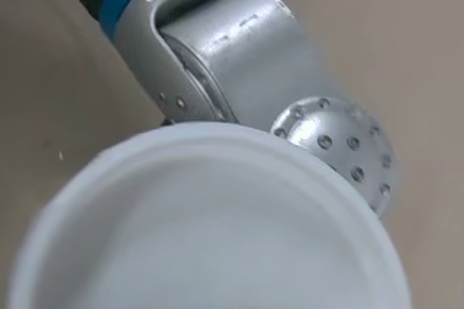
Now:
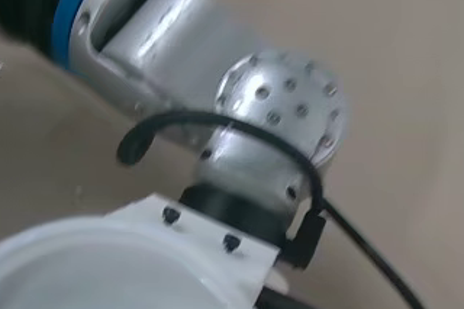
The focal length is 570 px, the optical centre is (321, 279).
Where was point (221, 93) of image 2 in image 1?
[279, 124]
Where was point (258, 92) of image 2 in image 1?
[321, 139]
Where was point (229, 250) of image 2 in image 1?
moved
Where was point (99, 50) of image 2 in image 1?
[159, 25]
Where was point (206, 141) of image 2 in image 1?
moved
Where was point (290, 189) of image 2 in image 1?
moved
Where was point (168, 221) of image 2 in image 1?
moved
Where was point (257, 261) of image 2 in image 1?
moved
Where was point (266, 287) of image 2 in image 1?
moved
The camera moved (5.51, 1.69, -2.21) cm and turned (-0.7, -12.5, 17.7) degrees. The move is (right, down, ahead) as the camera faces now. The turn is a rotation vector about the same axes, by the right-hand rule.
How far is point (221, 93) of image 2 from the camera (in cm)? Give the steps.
Match in image 1: (279, 124)
Lens distortion: small
Corrected for the turn = (279, 124) rotated by (0.7, 12.5, -17.7) degrees = (355, 118)
Shift in x = 355 − 221 = 134 px
Pixels from centre = 355 − 321 = 34 px
Depth = (focal length × move right − pixels from centre × move ahead) / shift = (570 × 5.51 − 34 × (-2.21)) / 134 = (3140.7 − (-75.14)) / 134 = 3215.84 / 134 = 24.0 cm
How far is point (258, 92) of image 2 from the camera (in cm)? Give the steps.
Match in image 1: (321, 139)
Lens distortion: small
Corrected for the turn = (321, 139) rotated by (0.7, 12.5, -17.7) degrees = (400, 117)
Shift in x = 400 − 258 = 142 px
Pixels from centre = 400 − 321 = 79 px
Depth = (focal length × move right − pixels from centre × move ahead) / shift = (570 × 5.51 − 79 × (-2.21)) / 142 = (3140.7 − (-174.59)) / 142 = 3315.29 / 142 = 23.3 cm
